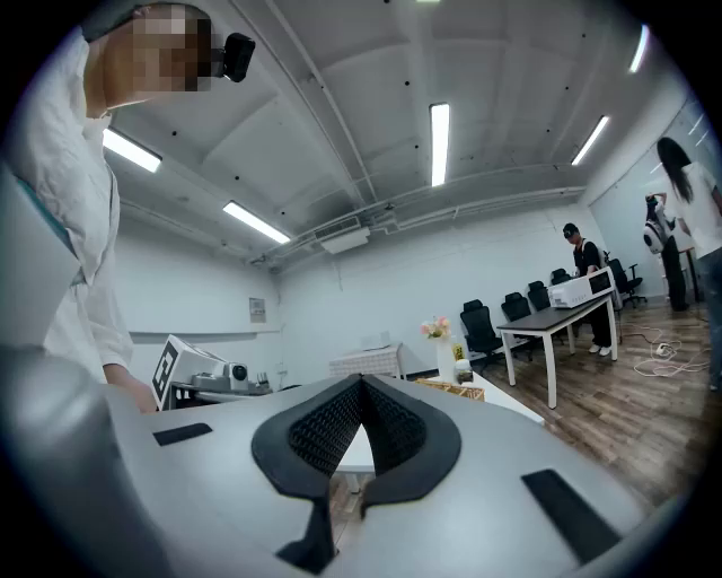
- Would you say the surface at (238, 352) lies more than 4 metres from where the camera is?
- Nope.
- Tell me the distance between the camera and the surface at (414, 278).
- 3.16 metres.
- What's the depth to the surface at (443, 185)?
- 2.76 metres.
